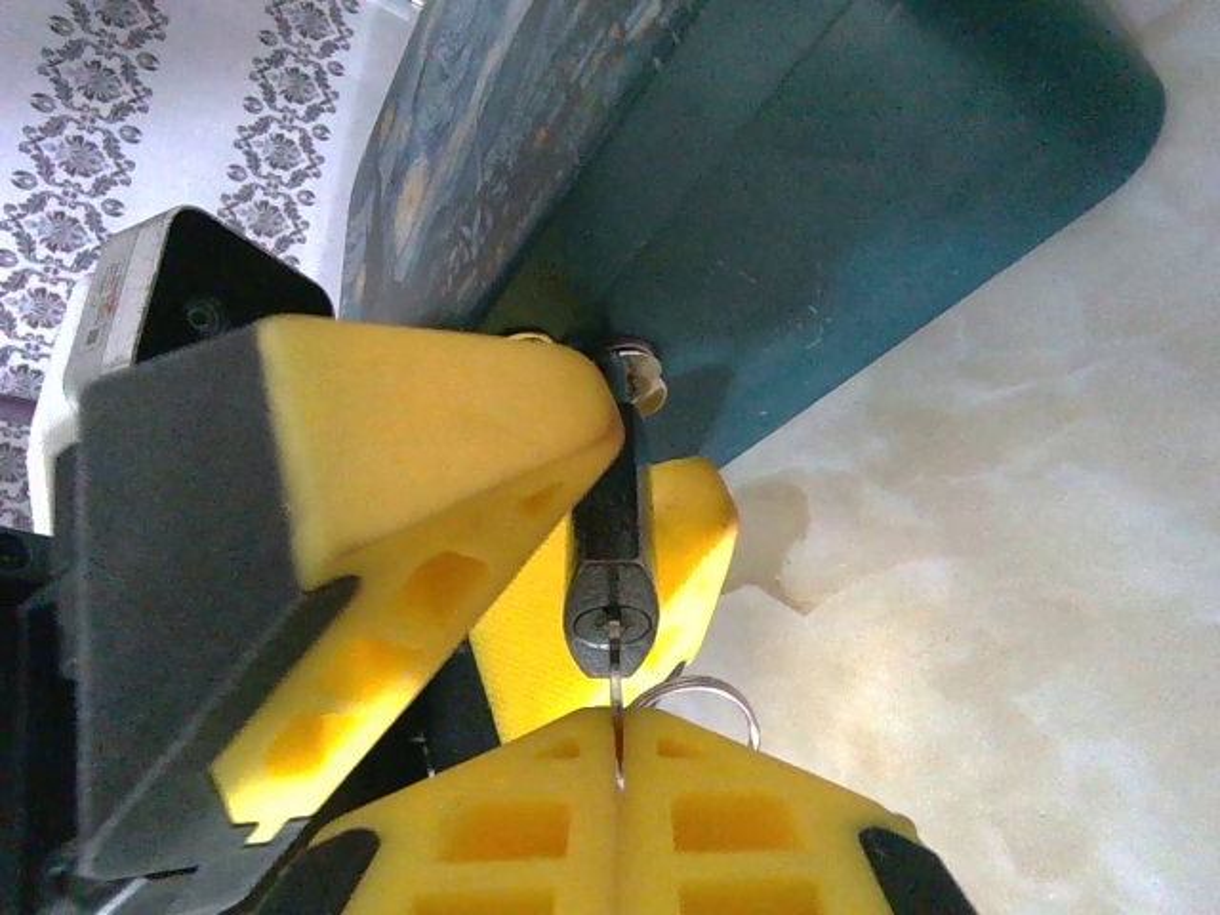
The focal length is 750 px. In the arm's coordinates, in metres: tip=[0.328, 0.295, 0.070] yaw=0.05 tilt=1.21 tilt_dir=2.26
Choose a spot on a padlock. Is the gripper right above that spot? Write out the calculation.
Padlock: pixel (616, 572)
Where the gripper would land: (615, 748)
Offset right in the picture ≈ 0.003 m
Offset up in the picture ≈ 0.022 m
Picture right, in the arm's axes = (cos(yaw), sin(yaw)) = (cos(0.05), sin(0.05)) = (0.999, 0.050)
Picture up, in the arm's axes = (-sin(yaw), cos(yaw)) = (-0.050, 0.999)
Move = offset right × picture right + offset up × picture up = 0.003 × (0.999, 0.050) + 0.022 × (-0.050, 0.999) = (0.002, 0.022) m
Target = tip + move = (0.328, 0.295) + (0.002, 0.022) = (0.330, 0.317) m
Length of the move = √(0.002² + 0.022²) = 0.022 m
Lined up (within 0.02 m)? 0.022 ≥ 0.02, so no
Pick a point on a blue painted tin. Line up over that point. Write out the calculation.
Blue painted tin: pixel (858, 191)
Where the gripper would land: (615, 748)
Offset right in the picture ≈ 0.036 m
Offset up in the picture ≈ 0.069 m
Picture right, in the arm's axes = (cos(yaw), sin(yaw)) = (cos(0.05), sin(0.05)) = (0.999, 0.050)
Picture up, in the arm's axes = (-sin(yaw), cos(yaw)) = (-0.050, 0.999)
Move = offset right × picture right + offset up × picture up = 0.036 × (0.999, 0.050) + 0.069 × (-0.050, 0.999) = (0.033, 0.071) m
Target = tip + move = (0.328, 0.295) + (0.033, 0.071) = (0.361, 0.366) m
Length of the move = √(0.033² + 0.071²) = 0.078 m
Lined up to begin with (within 0.02 m)? 0.078 ≥ 0.02, so no
